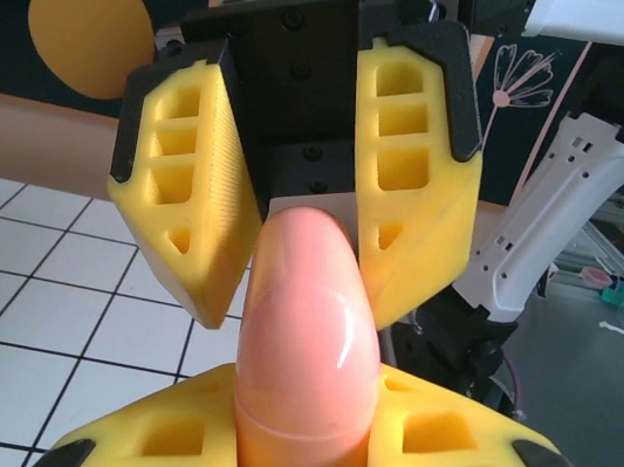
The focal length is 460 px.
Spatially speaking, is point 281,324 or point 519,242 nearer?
point 281,324

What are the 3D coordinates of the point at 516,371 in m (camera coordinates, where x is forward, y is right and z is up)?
(0.628, 0.270, -0.182)

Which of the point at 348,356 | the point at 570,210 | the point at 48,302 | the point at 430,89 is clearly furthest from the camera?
the point at 48,302

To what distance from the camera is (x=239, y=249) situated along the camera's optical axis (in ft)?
0.400

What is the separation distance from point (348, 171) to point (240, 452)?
0.378 feet

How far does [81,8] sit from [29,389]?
19.73 inches

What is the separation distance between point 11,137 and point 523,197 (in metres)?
0.738

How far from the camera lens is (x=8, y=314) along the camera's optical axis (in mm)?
483

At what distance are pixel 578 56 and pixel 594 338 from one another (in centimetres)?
42.4

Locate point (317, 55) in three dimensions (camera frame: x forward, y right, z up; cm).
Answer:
(13.7, 0.2, 5.3)

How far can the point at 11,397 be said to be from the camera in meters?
0.411

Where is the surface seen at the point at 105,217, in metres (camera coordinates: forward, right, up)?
(0.666, -0.304, 0.024)

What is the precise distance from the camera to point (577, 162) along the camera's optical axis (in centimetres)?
39.5

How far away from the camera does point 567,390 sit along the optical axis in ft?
2.049

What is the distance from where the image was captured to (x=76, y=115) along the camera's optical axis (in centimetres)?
69.2

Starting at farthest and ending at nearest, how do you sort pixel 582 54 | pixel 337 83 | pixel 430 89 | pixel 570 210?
1. pixel 582 54
2. pixel 570 210
3. pixel 337 83
4. pixel 430 89

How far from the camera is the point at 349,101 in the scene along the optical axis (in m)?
0.148

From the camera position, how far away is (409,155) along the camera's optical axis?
100 millimetres

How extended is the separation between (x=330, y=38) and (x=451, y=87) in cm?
4.6

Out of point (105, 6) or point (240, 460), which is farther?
point (105, 6)

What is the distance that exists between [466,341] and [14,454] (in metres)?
0.412

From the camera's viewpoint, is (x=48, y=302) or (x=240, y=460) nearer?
(x=240, y=460)

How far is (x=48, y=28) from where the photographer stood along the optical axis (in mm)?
626
